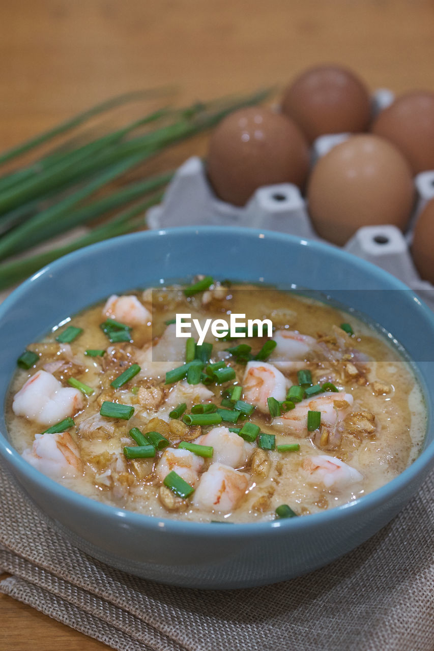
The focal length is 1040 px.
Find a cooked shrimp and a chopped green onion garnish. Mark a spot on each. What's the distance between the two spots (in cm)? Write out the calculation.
Cooked shrimp: pixel (321, 404), depth: about 33.5 cm
Chopped green onion garnish: pixel (202, 418), depth: about 33.2 cm
Gap across the image: about 3.9 cm
Depth gap = 33.5 - 33.2 = 0.3 cm
Total distance = sqrt(gap across the image^2 + depth gap^2) = sqrt(3.9^2 + 0.3^2) = 3.9 cm
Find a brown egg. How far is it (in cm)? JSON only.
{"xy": [359, 187], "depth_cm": 44.5}
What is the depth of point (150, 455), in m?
0.319
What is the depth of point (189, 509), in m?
0.305
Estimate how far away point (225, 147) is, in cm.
47.5
